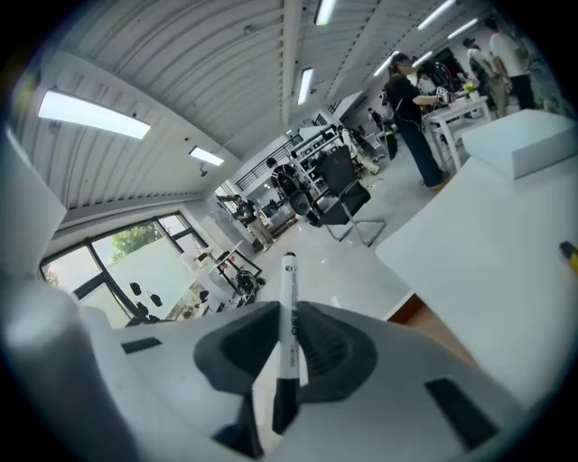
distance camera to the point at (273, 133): 3.84 m
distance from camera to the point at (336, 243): 1.83 m
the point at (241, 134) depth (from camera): 2.95 m
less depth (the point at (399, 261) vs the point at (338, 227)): the point at (399, 261)
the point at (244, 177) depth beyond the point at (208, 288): 2.99 m
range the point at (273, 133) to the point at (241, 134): 1.33 m
